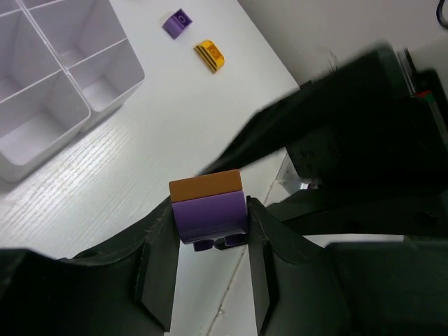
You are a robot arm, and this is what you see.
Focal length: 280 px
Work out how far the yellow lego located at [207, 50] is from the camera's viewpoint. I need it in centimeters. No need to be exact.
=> around 54cm
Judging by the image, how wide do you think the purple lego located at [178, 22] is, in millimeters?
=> around 32mm
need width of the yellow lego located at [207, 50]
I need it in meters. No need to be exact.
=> around 0.04m
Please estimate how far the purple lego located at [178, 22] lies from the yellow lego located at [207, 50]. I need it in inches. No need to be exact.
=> around 3in
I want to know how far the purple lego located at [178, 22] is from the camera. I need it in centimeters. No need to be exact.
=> around 50cm
